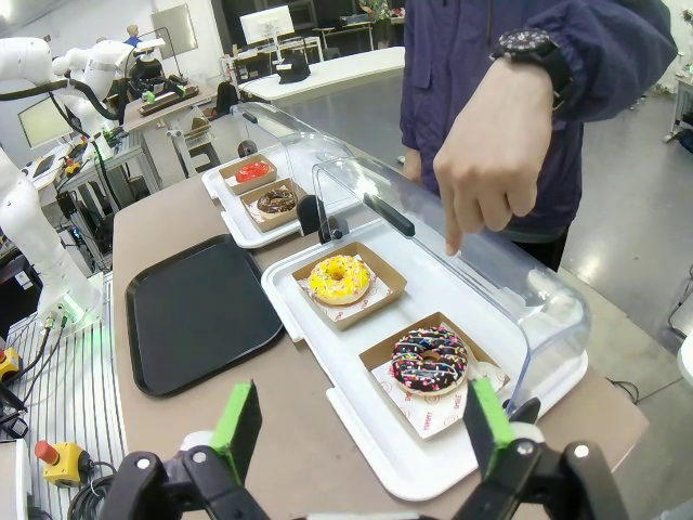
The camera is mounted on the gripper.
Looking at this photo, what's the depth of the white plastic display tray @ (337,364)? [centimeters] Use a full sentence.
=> The z-distance from the camera to the white plastic display tray @ (337,364) is 50.8 centimeters.
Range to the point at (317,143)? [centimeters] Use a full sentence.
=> From the viewpoint of this photo, the point at (317,143) is 66.3 centimeters away.
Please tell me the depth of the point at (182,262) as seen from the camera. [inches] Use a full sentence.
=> In this image, the depth of the point at (182,262) is roughly 29.8 inches.
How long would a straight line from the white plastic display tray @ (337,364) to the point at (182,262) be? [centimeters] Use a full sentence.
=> The estimated distance from the point at (182,262) to the white plastic display tray @ (337,364) is 43.2 centimeters.
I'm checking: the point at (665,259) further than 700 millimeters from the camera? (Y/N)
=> Y
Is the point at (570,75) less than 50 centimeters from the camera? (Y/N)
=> Y
